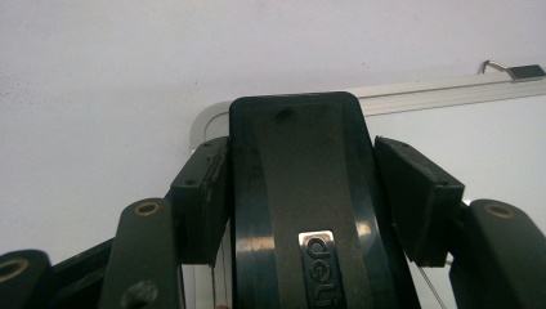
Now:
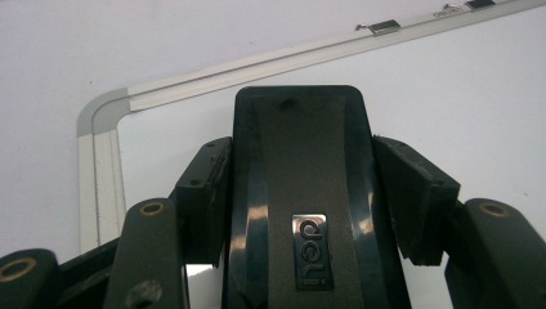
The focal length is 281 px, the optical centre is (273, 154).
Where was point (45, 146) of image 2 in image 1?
[152, 146]
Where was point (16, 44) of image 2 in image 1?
[127, 29]
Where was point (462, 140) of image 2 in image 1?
out of view
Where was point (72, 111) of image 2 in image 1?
[178, 112]
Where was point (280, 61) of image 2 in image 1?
[403, 96]
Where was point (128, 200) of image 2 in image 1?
hidden
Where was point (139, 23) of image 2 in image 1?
[246, 23]
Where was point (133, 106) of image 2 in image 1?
hidden
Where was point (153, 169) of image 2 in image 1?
hidden
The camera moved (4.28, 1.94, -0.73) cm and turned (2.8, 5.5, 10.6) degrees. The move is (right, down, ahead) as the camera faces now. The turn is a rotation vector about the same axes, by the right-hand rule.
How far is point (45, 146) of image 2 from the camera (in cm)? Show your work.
Same point in image 1: (152, 146)
Lens distortion: small
With the camera's turn undone = (152, 146) rotated by (-2.8, -5.5, -10.6) degrees = (120, 186)
Shift in x = 120 − 45 = 75 px
Pixels from centre = 120 − 273 = -153 px
Depth = (focal length × move right − pixels from centre × move ahead) / shift = (281 × 4.28 − (-153) × (-0.73)) / 75 = (1202.68 − 111.69) / 75 = 1090.99 / 75 = 14.5 cm
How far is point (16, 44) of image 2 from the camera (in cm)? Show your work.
Same point in image 1: (127, 29)
Lens distortion: small
With the camera's turn undone = (127, 29) rotated by (-2.8, -5.5, -10.6) degrees = (73, 71)
Shift in x = 73 − 16 = 57 px
Pixels from centre = 73 − 273 = -200 px
Depth = (focal length × move right − pixels from centre × move ahead) / shift = (281 × 4.28 − (-200) × (-0.73)) / 57 = (1202.68 − 146) / 57 = 1056.68 / 57 = 18.5 cm
